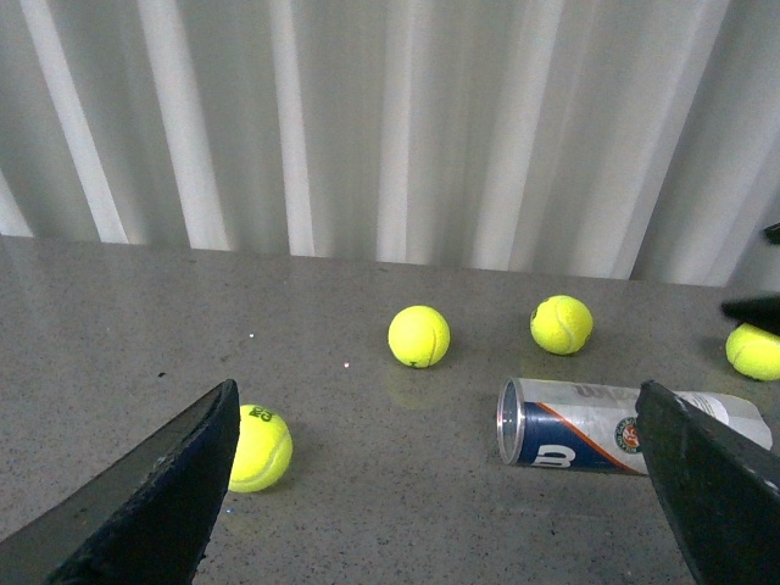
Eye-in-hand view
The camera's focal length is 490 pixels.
Q: To find the ball at column 418, row 334 in the image after spotting the can at column 558, row 425, should I look right or left?
A: Left.
Q: If I nudge the ball at column 418, row 334 away from the can at column 558, row 425, which way does it travel in the photo, right or left?
A: Left.
Q: If the gripper ignored the item closer to the image's bottom edge, which of the can at column 558, row 425 or the ball at column 418, row 334 would it pick?
A: The ball.
